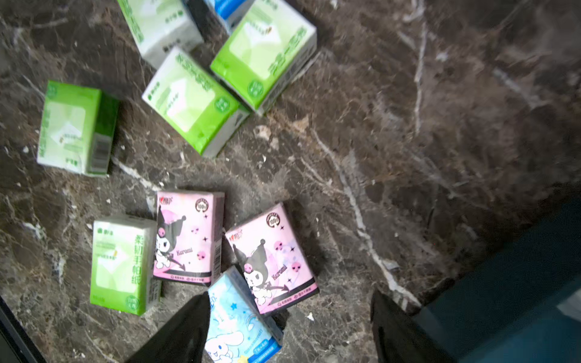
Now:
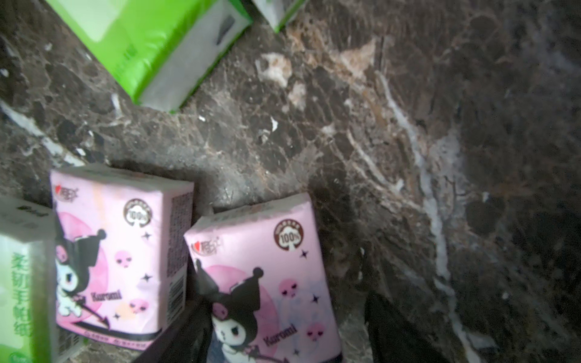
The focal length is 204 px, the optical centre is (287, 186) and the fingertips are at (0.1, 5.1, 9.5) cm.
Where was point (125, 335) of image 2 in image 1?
[193, 274]
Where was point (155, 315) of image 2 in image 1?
[208, 261]
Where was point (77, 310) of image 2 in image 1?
[167, 263]
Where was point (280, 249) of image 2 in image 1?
[270, 227]
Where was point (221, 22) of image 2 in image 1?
[237, 117]
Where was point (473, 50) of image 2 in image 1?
[352, 115]
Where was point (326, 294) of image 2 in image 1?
[297, 246]
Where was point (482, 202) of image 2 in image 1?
[372, 185]
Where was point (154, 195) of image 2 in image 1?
[209, 196]
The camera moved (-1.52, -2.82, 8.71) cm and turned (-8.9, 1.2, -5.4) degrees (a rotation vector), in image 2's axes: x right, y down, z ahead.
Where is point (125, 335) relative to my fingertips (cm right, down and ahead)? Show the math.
In image 1: (193, 274)
Lens distortion: small
With the camera's turn undone = (193, 274) rotated by (8.9, -1.2, 5.4) degrees = (186, 230)
Shift in y = 230 − 335 = -105 px
Pixels from centre = 230 − 186 = 44 px
Depth = (focal length × move down − pixels from centre × move ahead) ÷ shift = (204 × (-2.82) − 44 × 8.71) ÷ (-105) = (-575.28 − 383.24) ÷ (-105) = -958.52 ÷ (-105) = 9.1 cm
Right of the camera ≈ -7.3 cm
Down from the camera ≈ 6.3 cm
From the fingertips = (right, down, depth) − fingertips = (-7.3, 6.3, 9.1) − (0.1, 5.1, 9.5) = (-7.4, 1.2, -0.4) cm
Between the fingers? no
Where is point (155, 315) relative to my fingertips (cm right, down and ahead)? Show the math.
In image 1: (208, 261)
Lens distortion: small
With the camera's turn undone = (208, 261) rotated by (8.9, -1.2, 5.4) degrees = (201, 220)
Shift in y = 220 − 315 = -95 px
Pixels from centre = 220 − 186 = 34 px
Depth = (focal length × move down − pixels from centre × move ahead) ÷ shift = (204 × (-2.82) − 34 × 8.71) ÷ (-95) = (-575.28 − 296.14) ÷ (-95) = -871.42 ÷ (-95) = 9.2 cm
Right of the camera ≈ -6.0 cm
Down from the camera ≈ 5.4 cm
From the fingertips = (right, down, depth) − fingertips = (-6.0, 5.4, 9.2) − (0.1, 5.1, 9.5) = (-6.1, 0.3, -0.3) cm
Between the fingers? no
